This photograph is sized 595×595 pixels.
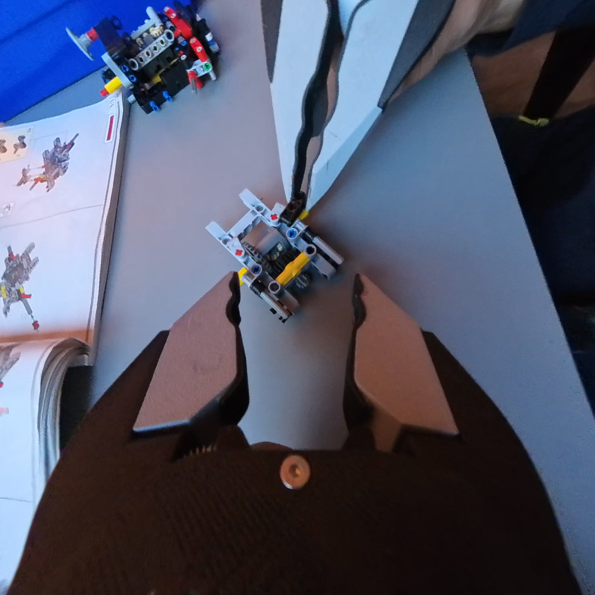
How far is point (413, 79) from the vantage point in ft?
0.518

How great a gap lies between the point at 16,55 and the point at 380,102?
15.03 inches

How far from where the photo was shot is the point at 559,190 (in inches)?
6.88

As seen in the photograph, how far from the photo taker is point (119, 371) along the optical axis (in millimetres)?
185

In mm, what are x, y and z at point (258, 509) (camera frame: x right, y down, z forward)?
(-7, 38, 45)

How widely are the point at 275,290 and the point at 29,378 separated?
16.6 cm

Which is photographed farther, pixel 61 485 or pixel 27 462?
pixel 27 462

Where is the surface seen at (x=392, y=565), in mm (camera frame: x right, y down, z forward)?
(15, 42, 39)

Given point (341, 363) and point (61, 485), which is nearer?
point (61, 485)

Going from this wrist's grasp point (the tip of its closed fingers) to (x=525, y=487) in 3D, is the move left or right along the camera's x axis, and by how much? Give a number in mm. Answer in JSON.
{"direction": "right", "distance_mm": 47}

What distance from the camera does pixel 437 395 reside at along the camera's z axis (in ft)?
0.225

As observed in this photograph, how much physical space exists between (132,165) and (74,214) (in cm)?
6.9

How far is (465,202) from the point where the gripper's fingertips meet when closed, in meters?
0.123

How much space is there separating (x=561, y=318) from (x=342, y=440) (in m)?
0.160

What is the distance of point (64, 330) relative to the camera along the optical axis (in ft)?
0.652

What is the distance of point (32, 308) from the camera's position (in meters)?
0.210

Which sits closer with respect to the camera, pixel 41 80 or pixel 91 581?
pixel 91 581

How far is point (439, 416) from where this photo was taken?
0.209ft

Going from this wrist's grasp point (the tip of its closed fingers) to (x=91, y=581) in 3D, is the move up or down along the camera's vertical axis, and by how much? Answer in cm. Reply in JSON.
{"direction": "down", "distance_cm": 5.8}

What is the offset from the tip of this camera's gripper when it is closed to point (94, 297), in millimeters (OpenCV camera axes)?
(-163, 15, 48)

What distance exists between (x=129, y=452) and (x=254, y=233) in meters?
0.149

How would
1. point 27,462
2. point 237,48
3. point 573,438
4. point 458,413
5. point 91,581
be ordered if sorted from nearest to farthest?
1. point 91,581
2. point 458,413
3. point 573,438
4. point 27,462
5. point 237,48

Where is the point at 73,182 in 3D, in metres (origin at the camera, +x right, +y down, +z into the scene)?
(-0.215, -0.110, 0.239)

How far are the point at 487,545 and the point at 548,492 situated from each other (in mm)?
134

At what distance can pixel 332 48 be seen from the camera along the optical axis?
0.131 meters

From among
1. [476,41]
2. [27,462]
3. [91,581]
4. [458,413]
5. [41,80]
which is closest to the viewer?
[91,581]

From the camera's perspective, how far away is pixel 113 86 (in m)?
0.240
